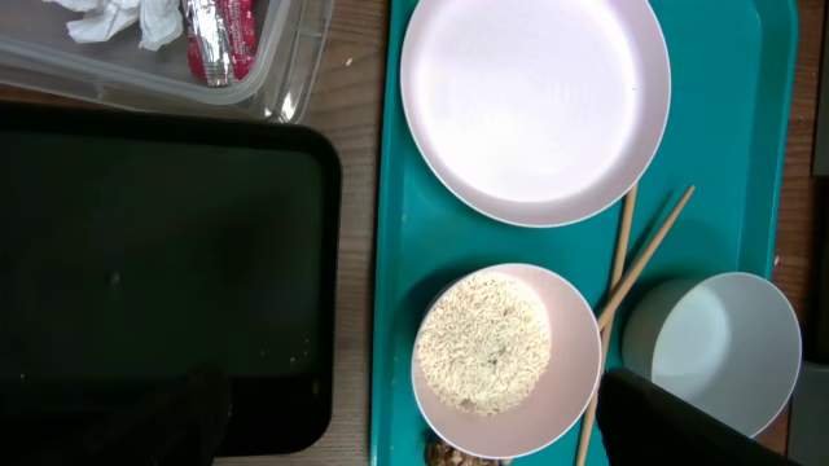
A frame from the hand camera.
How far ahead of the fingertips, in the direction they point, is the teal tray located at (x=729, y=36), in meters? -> roughly 0.280 m
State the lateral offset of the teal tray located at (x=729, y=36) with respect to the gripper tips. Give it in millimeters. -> right 239 mm
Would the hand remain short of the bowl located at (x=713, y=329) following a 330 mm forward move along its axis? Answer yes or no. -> no
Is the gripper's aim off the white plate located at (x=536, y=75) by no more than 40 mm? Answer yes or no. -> no
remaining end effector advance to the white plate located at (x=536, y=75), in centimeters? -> roughly 23.3 cm
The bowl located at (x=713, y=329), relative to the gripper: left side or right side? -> right
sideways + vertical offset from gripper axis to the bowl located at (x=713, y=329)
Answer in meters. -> right 0.232 m, down 0.137 m
